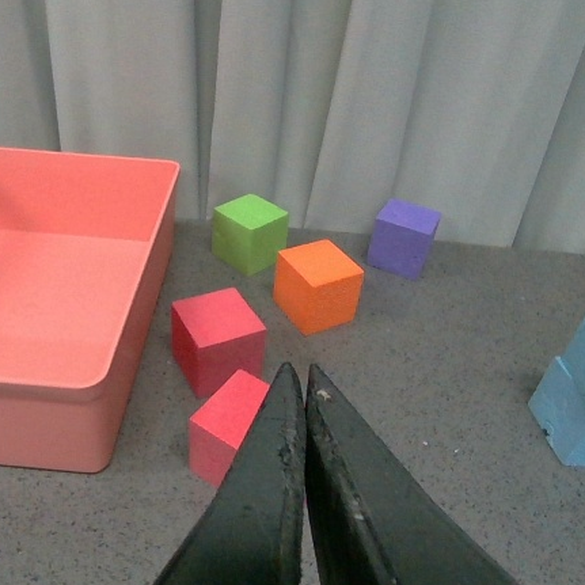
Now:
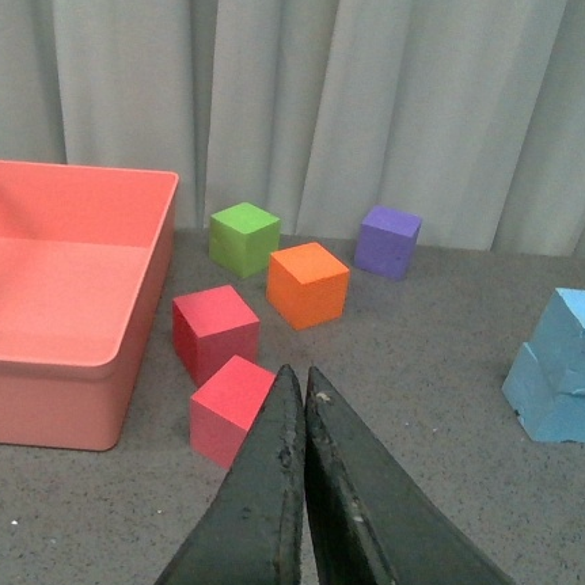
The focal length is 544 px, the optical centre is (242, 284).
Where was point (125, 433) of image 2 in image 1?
[118, 452]
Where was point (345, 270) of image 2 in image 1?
[359, 272]
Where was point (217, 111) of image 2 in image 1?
[222, 96]
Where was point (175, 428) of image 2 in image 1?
[173, 446]
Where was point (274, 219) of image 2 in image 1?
[283, 213]
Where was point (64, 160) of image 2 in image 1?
[57, 146]
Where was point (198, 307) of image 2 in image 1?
[200, 313]
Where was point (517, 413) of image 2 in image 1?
[546, 432]
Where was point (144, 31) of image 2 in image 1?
[143, 7]
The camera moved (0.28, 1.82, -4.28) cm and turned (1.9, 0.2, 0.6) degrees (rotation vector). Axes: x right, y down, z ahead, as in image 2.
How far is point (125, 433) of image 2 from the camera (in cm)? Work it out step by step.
In image 1: (118, 452)
Lens distortion: small
Corrected for the turn = (118, 452) rotated by (-1.9, -0.2, -0.6) degrees = (117, 473)
Parallax in y = 473 − 433 = 40 px
Pixels from centre = 473 − 284 = 189 px
Depth = (focal length × move down − pixels from centre × move ahead) ÷ parallax = (544 × 1.82 − 189 × (-4.28)) ÷ 40 = (990.08 − (-808.92)) ÷ 40 = 1799 ÷ 40 = 45.0 cm
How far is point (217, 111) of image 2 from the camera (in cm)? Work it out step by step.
In image 1: (222, 96)
Lens distortion: small
Corrected for the turn = (222, 96) rotated by (-1.9, -0.2, -0.6) degrees = (218, 116)
Parallax in y = 116 − 111 = 5 px, too small to triangulate
Estimated depth ≈ 64.1 cm
